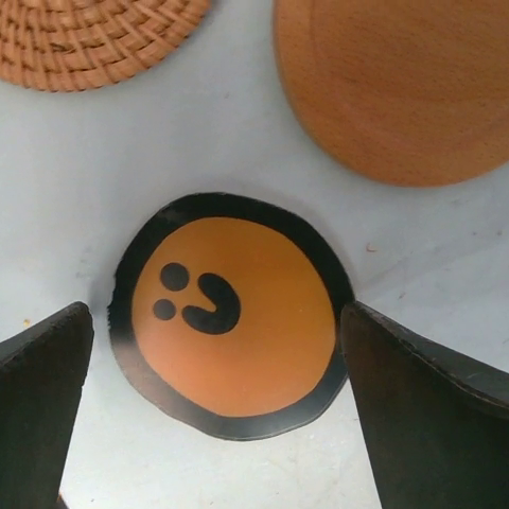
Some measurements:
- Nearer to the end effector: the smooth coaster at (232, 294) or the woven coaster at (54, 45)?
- The smooth coaster.
